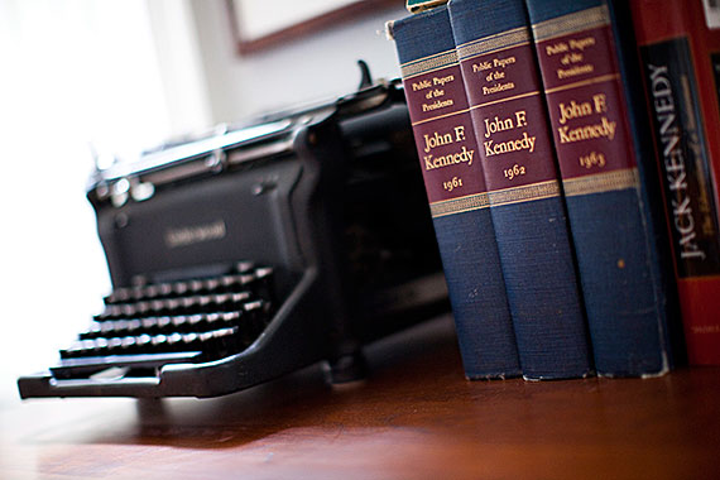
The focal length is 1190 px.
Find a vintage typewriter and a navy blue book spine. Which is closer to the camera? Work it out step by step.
Vintage typewriter: at (257, 255), depth ≈ 109.7 cm
Navy blue book spine: at (456, 193), depth ≈ 93.2 cm
Depths: 93.2 < 109.7
Answer: navy blue book spine
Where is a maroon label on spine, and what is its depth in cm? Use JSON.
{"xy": [586, 102], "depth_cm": 85.5}
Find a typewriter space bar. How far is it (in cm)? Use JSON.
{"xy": [119, 363], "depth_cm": 102.9}
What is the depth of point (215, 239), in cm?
115.3
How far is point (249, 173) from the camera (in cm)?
109.9
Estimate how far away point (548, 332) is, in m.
0.897
